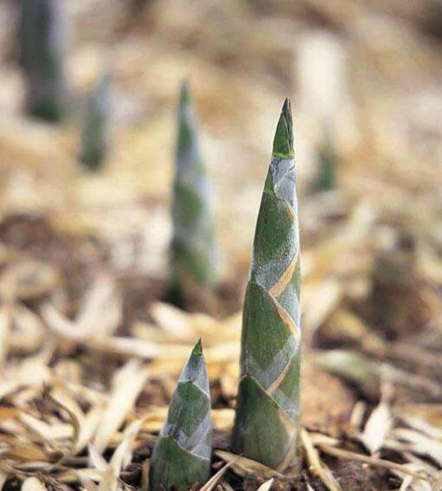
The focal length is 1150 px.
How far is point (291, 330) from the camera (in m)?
0.710
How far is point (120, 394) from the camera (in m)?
0.846
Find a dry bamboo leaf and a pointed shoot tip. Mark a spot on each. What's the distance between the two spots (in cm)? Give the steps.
Dry bamboo leaf: pixel (369, 460), depth ≈ 75.8 cm
Pointed shoot tip: pixel (284, 133), depth ≈ 67.6 cm
Offset in the image plane ≈ 21.5 cm
Depth offset = 75.8 - 67.6 = 8.2 cm
Straight-line distance = √(offset in the image plane² + depth offset²) = √(21.5² + 8.2²) = 23.0 cm
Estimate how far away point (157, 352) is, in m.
0.912
